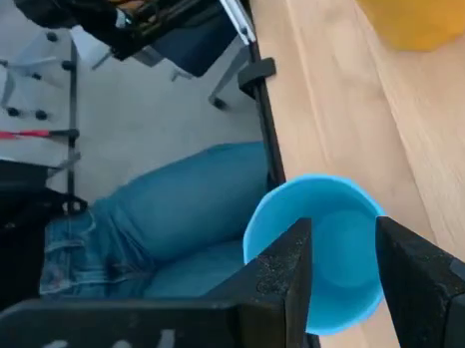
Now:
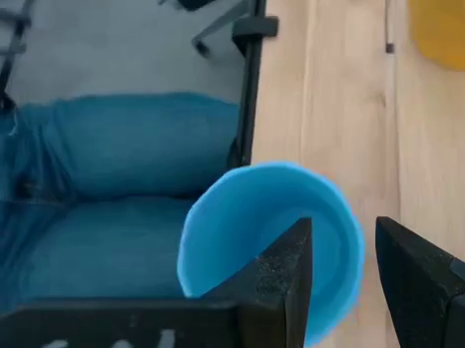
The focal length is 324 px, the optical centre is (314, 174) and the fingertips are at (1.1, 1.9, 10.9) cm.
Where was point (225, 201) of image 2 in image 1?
[270, 221]
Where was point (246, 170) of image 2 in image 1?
[279, 189]
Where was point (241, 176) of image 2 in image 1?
[277, 196]
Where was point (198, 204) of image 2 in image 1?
[248, 230]
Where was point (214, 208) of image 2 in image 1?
[263, 230]
